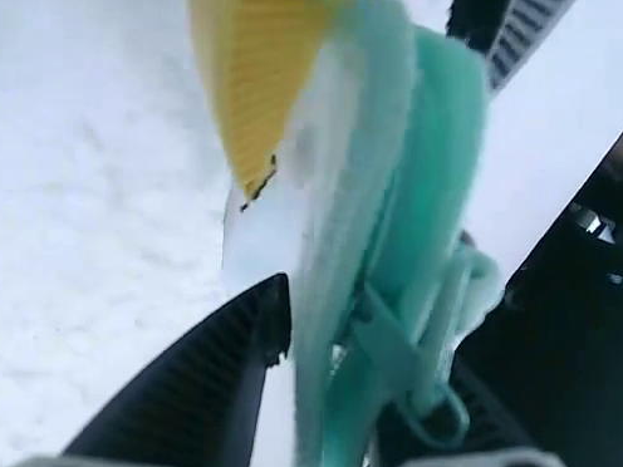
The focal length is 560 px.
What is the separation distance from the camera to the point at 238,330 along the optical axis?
0.12m

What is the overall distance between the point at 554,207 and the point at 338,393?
0.43 metres

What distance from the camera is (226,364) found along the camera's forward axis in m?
0.11

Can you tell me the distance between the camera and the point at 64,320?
11.27 inches

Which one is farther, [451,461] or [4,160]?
[4,160]

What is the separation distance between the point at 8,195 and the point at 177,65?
92 millimetres

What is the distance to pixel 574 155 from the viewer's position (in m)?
0.47

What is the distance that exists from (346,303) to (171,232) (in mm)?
204

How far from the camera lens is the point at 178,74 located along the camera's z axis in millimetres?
265

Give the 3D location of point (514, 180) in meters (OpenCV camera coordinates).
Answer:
(0.159, -0.042, 0.437)

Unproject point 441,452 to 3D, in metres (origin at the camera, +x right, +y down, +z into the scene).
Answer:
(0.020, 0.034, 0.089)

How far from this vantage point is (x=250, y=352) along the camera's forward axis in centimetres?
11.7

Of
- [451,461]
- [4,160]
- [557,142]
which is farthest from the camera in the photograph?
[557,142]

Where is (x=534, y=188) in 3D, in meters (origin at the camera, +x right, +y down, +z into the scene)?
(0.183, -0.037, 0.457)

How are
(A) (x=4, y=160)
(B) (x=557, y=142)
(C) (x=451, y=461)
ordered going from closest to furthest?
(C) (x=451, y=461) < (A) (x=4, y=160) < (B) (x=557, y=142)

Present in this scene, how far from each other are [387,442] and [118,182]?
0.21 m

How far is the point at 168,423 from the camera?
3.71 inches

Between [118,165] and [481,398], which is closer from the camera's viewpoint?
[481,398]

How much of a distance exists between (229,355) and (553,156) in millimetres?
408

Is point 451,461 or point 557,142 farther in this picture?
point 557,142

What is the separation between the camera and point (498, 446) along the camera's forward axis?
0.09 metres

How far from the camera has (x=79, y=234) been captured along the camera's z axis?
10.69 inches

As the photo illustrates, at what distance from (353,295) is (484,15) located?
0.07 m
